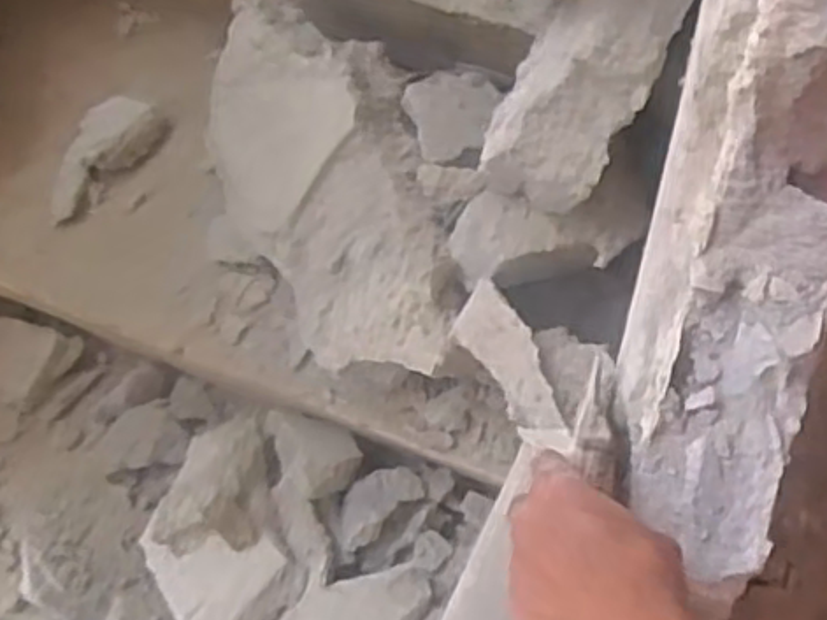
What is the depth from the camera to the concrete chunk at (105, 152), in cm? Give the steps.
Edge pixels: (53, 220), (166, 117)
True size across the view ~ 15.3 cm
Size in pixels = sqrt((166 - 53)**2 + (220 - 117)**2) = 153 px
Focal length ~ 990 px
Depth = focal length * true size / size in pixels = 990 * 15.3 / 153 = 99.0 cm
